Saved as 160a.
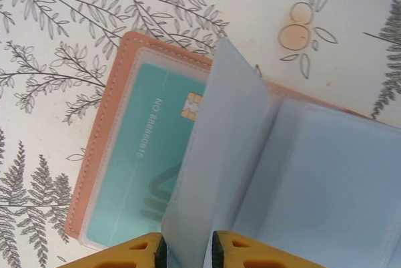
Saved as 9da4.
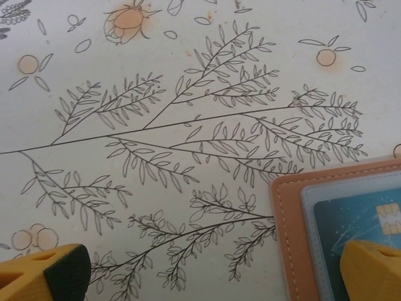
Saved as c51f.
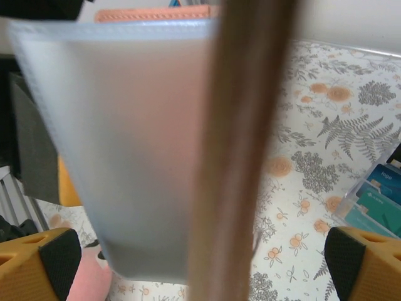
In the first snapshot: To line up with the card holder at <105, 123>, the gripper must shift left.
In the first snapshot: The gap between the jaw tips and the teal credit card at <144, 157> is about 4.9 centimetres.
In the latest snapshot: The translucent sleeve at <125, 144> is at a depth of 8.0 centimetres.
